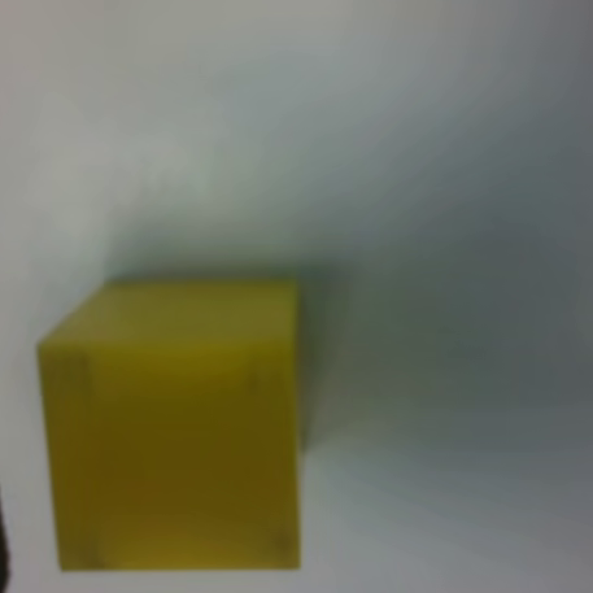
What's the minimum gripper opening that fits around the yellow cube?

Roughly 4.0 centimetres.

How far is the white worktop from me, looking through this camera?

The camera is 14.5 centimetres from the white worktop.

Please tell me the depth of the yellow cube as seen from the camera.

It's roughly 12.2 centimetres from the lens.

